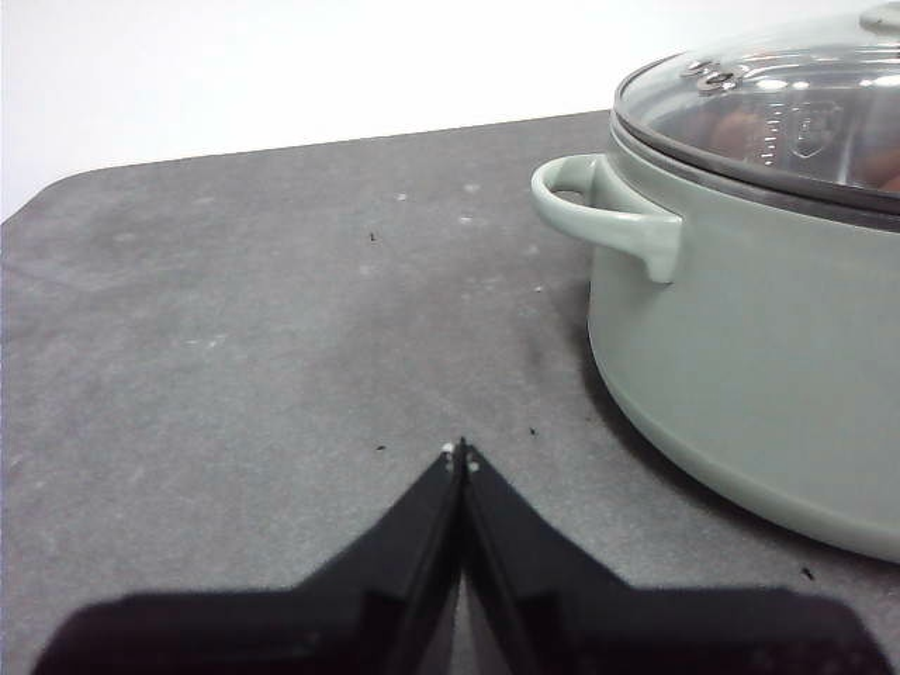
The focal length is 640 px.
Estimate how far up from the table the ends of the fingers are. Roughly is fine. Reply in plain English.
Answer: The drop is 117 mm.
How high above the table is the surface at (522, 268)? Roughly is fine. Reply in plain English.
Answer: It's 0 mm up.
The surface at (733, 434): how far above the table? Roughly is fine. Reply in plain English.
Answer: It's 49 mm up.
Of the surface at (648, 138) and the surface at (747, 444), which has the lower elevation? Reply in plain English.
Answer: It's the surface at (747, 444).
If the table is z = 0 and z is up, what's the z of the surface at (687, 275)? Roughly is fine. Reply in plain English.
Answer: Its height is 101 mm.
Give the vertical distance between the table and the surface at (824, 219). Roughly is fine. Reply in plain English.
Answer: Its height is 134 mm.
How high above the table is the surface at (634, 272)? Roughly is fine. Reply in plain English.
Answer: Its height is 91 mm.
